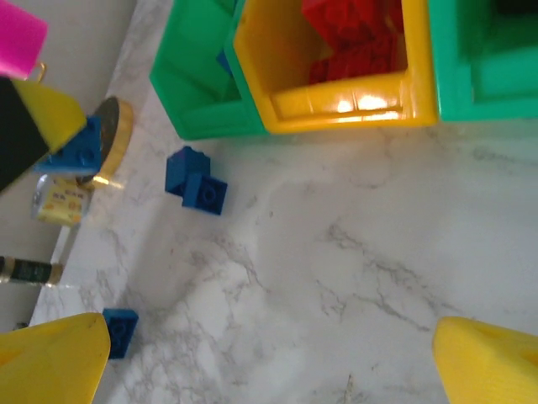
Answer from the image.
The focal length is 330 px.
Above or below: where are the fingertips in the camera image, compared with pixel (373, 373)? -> above
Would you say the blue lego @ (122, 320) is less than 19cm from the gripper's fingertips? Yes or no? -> no
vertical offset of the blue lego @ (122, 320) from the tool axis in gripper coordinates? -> down 18.0cm
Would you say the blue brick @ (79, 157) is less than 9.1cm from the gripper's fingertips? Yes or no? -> no
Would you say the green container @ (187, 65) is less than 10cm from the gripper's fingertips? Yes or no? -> no
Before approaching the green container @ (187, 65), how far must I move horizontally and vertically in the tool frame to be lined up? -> left 8.2cm, then up 6.2cm
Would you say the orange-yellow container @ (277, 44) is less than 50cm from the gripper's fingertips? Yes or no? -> yes
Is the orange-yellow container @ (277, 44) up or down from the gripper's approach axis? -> up
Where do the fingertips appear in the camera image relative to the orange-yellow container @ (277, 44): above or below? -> below
